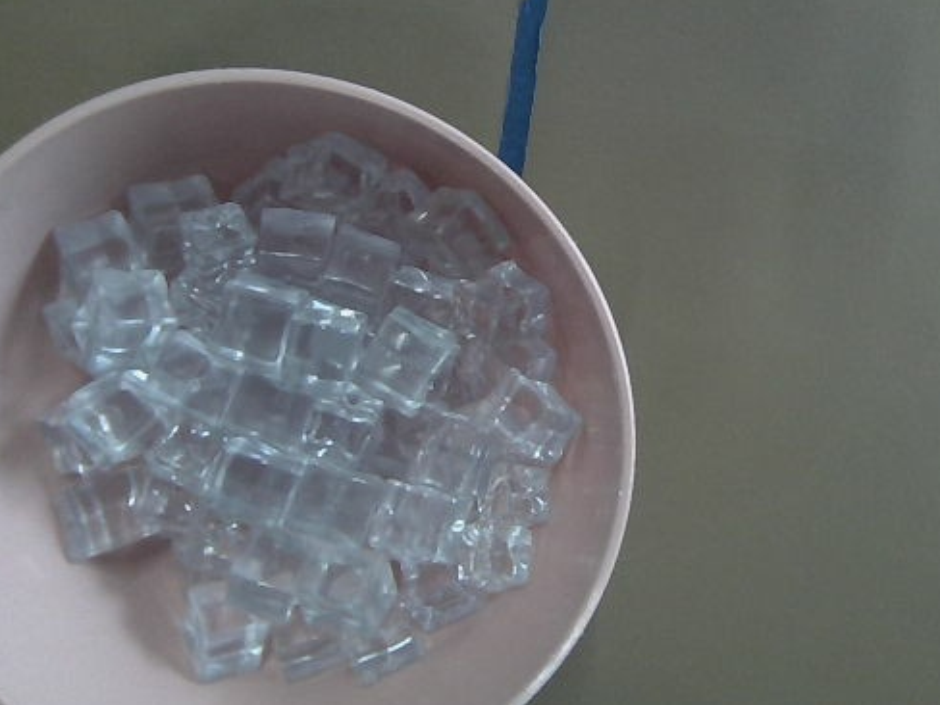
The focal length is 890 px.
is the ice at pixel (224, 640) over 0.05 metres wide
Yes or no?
no

